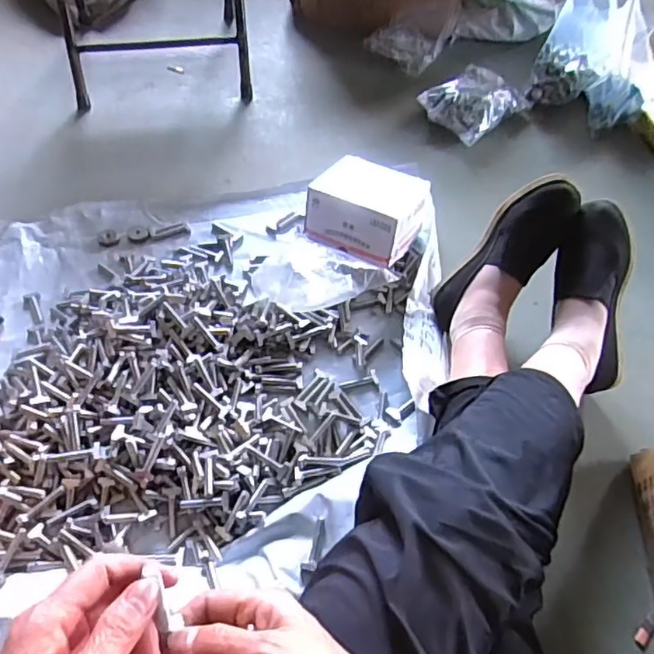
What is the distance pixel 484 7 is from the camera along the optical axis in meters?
1.276

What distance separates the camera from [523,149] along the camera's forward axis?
1097mm

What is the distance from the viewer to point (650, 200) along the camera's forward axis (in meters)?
1.041

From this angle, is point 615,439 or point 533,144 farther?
point 533,144

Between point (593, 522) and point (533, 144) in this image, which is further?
point (533, 144)

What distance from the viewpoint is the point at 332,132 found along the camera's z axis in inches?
43.43

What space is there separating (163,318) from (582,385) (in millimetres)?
519

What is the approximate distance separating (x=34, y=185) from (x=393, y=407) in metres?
0.698

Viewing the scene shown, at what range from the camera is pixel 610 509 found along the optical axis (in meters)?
0.699

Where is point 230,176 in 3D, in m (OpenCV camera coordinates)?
(-0.168, -0.261, 1.005)

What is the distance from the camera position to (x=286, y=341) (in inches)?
30.82

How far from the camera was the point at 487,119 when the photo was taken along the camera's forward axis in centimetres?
106.2

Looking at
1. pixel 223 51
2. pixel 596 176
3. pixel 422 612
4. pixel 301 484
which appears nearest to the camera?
pixel 422 612

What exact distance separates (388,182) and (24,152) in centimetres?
63.7

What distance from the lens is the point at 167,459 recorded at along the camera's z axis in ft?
2.194

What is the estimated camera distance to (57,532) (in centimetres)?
63.8

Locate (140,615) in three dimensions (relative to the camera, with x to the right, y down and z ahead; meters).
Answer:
(-0.092, 0.142, 0.286)

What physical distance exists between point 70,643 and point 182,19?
132.4 centimetres

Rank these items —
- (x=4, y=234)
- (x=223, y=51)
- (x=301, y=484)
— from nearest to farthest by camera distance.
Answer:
(x=301, y=484) → (x=4, y=234) → (x=223, y=51)

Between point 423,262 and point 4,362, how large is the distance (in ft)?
1.981

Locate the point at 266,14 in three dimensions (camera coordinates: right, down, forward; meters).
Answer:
(-0.138, -0.718, 1.332)

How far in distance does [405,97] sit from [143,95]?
1.721 ft

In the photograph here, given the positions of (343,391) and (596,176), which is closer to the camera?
(343,391)
